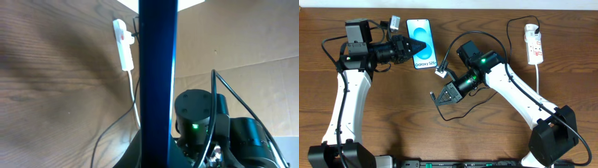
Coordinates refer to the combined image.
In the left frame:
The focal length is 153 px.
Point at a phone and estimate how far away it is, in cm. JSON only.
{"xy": [158, 70], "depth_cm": 5.3}
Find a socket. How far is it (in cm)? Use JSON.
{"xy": [122, 44], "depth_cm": 60.3}
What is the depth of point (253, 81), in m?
0.816
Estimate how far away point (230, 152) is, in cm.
20.8
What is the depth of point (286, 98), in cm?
76.3
